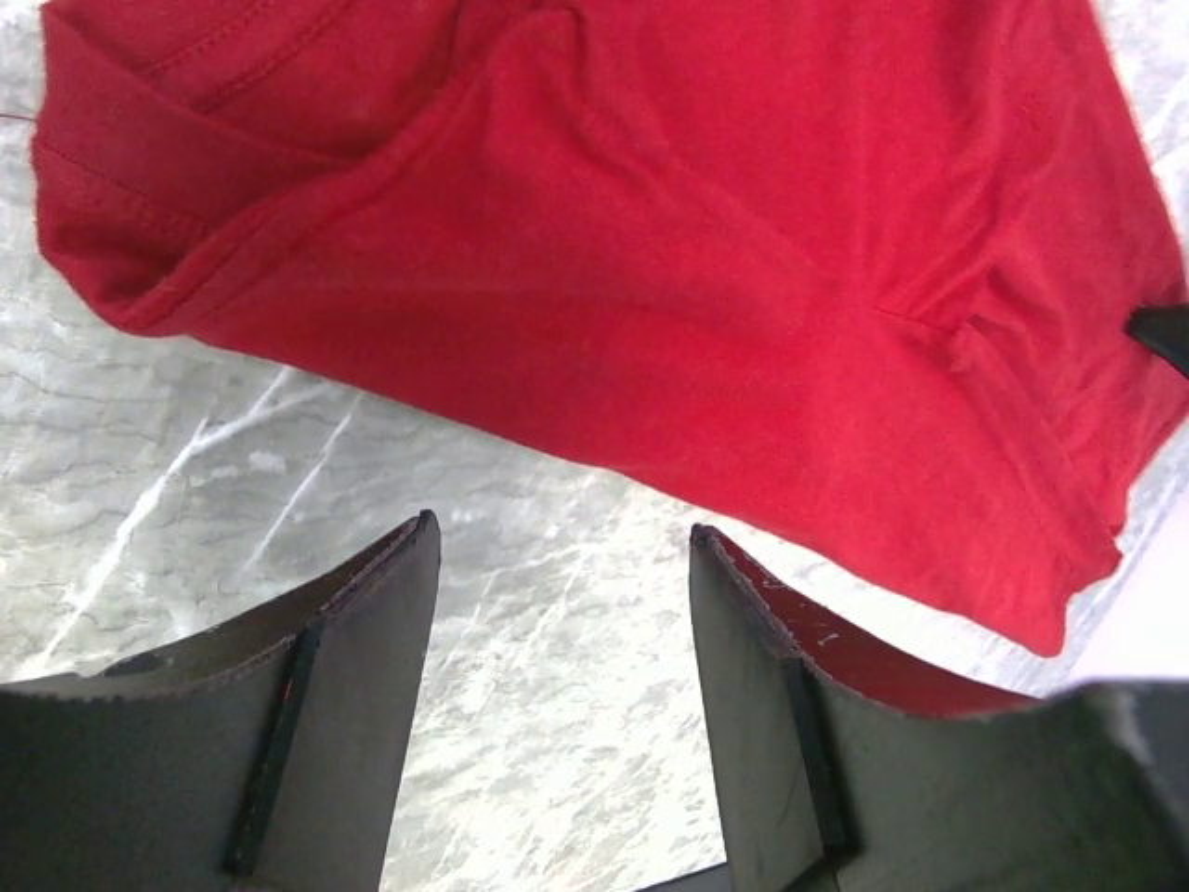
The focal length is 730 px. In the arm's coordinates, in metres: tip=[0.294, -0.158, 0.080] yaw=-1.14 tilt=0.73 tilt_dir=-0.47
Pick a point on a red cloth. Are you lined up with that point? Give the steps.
Red cloth: at (799, 264)
Spot straight below the gripper: (428, 421)
Offset right in the picture ≈ 0.125 m
Offset up in the picture ≈ 0.032 m
Picture right, in the arm's axes = (cos(yaw), sin(yaw)) = (cos(-1.14), sin(-1.14)) = (0.418, -0.909)
Picture up, in the arm's axes = (-sin(yaw), cos(yaw)) = (0.909, 0.418)
Move = offset right × picture right + offset up × picture up = 0.125 × (0.418, -0.909) + 0.032 × (0.909, 0.418) = (0.081, -0.100) m
Target = tip + move = (0.294, -0.158) + (0.081, -0.100) = (0.375, -0.258) m
Length of the move = √(0.081² + (-0.100)²) = 0.129 m
Lined up (within 0.02 m)? 0.129 ≥ 0.02, so no
